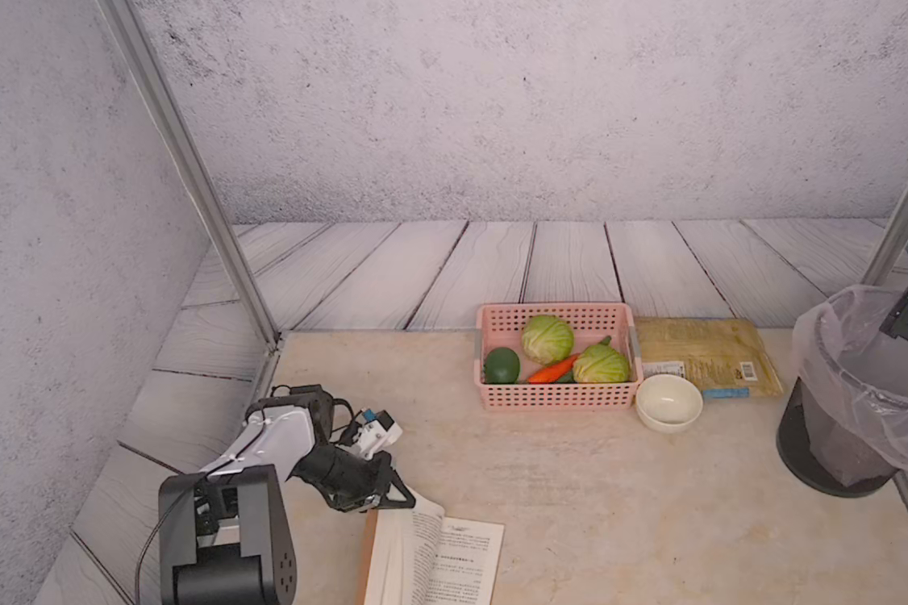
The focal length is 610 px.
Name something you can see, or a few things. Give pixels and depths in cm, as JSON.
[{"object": "dark cover paperback book", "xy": [425, 574], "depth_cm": 83.3}, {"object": "black bin with pink bag", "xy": [865, 402], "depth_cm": 79.7}, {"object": "yellow noodle packet", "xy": [728, 357], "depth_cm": 116.3}, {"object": "dark green avocado", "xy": [501, 365], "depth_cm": 112.6}, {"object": "pink plastic perforated basket", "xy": [497, 326], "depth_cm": 121.0}, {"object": "orange carrot", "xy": [549, 373], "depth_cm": 114.1}]
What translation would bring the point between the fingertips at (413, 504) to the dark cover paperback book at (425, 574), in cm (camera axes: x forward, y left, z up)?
-6.7, -2.9, -8.2
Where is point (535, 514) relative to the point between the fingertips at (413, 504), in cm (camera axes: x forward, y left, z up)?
7.5, -18.2, -3.1
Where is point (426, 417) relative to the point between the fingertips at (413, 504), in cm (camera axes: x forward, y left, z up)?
20.0, 1.3, 11.5
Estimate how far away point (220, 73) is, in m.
0.892
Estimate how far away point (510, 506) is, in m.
0.985
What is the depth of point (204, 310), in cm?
104.3
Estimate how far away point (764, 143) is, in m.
0.971
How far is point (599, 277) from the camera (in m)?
1.165
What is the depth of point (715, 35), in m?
0.855
